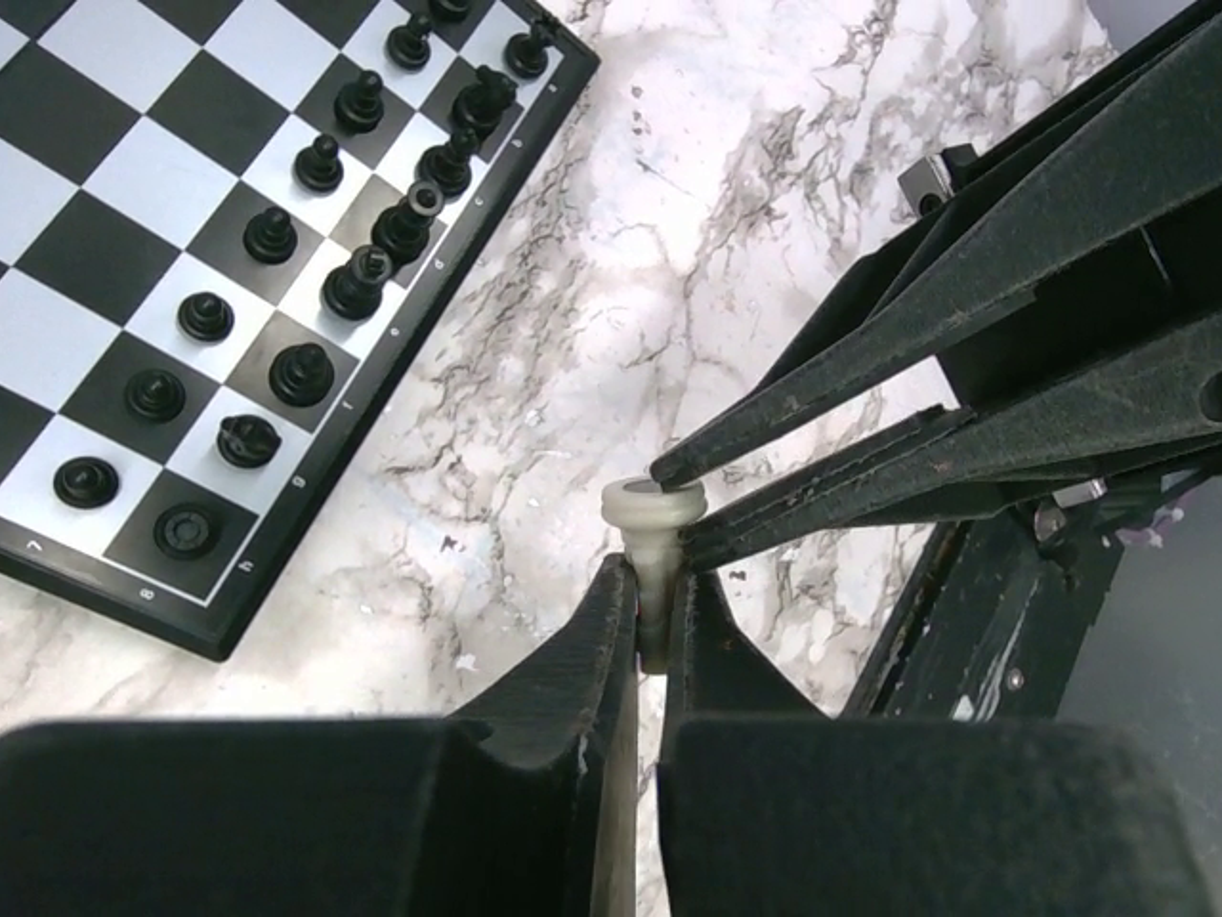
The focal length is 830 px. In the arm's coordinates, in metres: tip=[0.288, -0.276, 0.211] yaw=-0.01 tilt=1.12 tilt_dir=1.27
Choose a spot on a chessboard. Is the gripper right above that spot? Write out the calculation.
Chessboard: pixel (203, 180)
Going straight down, the gripper lands at: (414, 591)
Error right in the picture ~ -0.081 m
Error up in the picture ~ 0.133 m
Picture right, in the arm's axes = (cos(yaw), sin(yaw)) = (cos(-0.01), sin(-0.01)) = (1.000, -0.010)
Picture up, in the arm's axes = (-sin(yaw), cos(yaw)) = (0.010, 1.000)
Move = error right * picture right + error up * picture up = -0.081 * (1.000, -0.010) + 0.133 * (0.010, 1.000) = (-0.080, 0.134) m
Target = tip + move = (0.288, -0.276) + (-0.080, 0.134) = (0.208, -0.142) m
Length of the move = sqrt((-0.080)**2 + 0.134**2) = 0.156 m
Lined up (within 0.02 m)? 0.156 >= 0.02, so no
